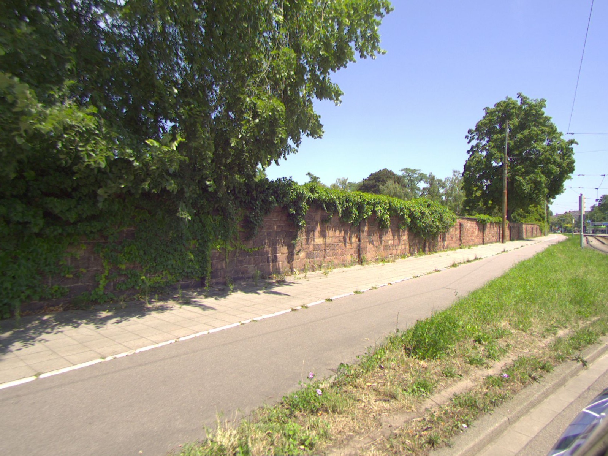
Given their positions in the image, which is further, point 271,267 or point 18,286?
point 271,267

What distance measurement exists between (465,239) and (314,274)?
57.6 feet

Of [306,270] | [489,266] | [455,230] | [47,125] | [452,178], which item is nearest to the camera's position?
[47,125]

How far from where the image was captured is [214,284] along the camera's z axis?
26.2ft

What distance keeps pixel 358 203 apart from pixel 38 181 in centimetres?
940

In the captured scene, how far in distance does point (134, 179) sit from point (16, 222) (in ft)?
5.15

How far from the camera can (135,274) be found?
6.58m

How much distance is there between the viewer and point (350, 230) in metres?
12.9

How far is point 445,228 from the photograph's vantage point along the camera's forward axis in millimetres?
19815

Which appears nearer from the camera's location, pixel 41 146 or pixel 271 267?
pixel 41 146

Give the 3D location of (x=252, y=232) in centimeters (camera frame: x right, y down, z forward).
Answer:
(-120, 11, 874)

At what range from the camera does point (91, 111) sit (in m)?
3.92

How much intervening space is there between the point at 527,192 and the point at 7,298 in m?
44.1

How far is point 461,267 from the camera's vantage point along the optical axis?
44.1 feet

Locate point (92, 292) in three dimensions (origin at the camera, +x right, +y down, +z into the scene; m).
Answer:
(-3.41, 0.99, 5.98)

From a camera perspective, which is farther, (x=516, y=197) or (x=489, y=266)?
(x=516, y=197)

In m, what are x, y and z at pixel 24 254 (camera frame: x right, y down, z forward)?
(-3.88, 0.36, 5.11)

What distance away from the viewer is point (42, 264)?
536 centimetres

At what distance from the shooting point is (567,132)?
45472 millimetres

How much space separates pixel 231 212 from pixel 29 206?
3725mm

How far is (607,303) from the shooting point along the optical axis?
7120 millimetres

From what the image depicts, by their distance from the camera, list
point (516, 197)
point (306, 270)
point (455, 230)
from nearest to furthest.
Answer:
point (306, 270), point (455, 230), point (516, 197)

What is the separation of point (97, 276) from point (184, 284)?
1730 mm
